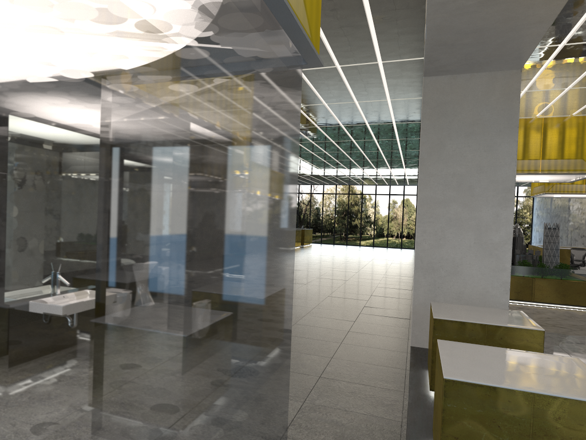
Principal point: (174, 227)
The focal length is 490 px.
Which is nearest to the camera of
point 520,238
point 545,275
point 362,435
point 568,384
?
point 568,384

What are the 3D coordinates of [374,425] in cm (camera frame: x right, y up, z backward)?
(243, -240, -594)

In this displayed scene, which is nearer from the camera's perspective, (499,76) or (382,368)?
(382,368)

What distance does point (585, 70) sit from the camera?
10.5m

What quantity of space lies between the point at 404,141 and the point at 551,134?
19.4ft

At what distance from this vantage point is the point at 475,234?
931 cm

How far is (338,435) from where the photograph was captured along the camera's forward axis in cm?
564

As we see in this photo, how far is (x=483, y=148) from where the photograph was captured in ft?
30.3

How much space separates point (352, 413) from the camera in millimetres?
6268

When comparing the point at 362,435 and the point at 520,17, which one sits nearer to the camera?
the point at 362,435

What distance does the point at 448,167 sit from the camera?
950cm

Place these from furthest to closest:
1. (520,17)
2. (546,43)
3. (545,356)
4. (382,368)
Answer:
1. (546,43)
2. (382,368)
3. (520,17)
4. (545,356)

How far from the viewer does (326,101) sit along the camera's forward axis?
14.2m

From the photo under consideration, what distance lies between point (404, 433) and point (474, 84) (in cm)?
694

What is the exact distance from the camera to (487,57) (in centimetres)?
840

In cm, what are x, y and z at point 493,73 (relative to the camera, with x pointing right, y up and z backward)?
(600, 289, -916)

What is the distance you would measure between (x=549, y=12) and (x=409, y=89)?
6.18 metres

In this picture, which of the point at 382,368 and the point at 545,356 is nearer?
the point at 545,356

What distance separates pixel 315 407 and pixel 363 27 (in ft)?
21.3

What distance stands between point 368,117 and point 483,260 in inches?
322

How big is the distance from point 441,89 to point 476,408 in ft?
24.1

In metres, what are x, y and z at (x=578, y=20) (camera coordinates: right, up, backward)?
(6.68, 3.40, -8.04)

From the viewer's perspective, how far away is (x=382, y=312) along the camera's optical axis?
1331 centimetres
